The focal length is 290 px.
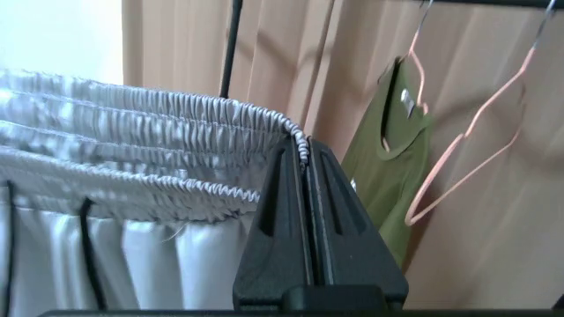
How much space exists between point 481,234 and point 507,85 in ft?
0.887

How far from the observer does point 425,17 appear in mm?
497

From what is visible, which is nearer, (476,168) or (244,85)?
(476,168)

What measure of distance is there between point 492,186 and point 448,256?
169 millimetres

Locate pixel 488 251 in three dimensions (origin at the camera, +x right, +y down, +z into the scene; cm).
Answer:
(38.4, 17.5, 52.7)

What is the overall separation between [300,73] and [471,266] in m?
0.562

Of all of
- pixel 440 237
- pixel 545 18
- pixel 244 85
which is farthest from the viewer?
pixel 244 85

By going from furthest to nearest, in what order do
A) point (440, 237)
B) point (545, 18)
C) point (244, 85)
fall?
1. point (244, 85)
2. point (440, 237)
3. point (545, 18)

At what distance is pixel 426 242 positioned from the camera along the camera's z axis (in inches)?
23.42

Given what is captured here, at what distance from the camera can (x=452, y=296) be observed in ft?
1.918

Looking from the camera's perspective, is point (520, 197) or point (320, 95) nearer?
point (520, 197)

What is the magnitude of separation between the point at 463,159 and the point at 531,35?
0.215 metres

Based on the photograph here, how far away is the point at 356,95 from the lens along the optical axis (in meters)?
0.643

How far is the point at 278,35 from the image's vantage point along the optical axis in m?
0.680

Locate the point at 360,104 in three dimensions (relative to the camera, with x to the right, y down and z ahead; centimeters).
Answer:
(17.7, -12.2, 64.7)

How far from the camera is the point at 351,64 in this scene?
62.8cm

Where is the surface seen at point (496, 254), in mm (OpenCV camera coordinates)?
(393, 177, 519)

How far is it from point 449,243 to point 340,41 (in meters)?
0.480

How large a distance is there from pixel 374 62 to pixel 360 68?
3.3cm

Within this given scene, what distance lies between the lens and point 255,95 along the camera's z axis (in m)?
0.804

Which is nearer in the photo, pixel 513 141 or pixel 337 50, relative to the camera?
pixel 513 141

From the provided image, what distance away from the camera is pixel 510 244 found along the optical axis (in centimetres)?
50.2

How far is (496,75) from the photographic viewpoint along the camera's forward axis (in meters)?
0.466
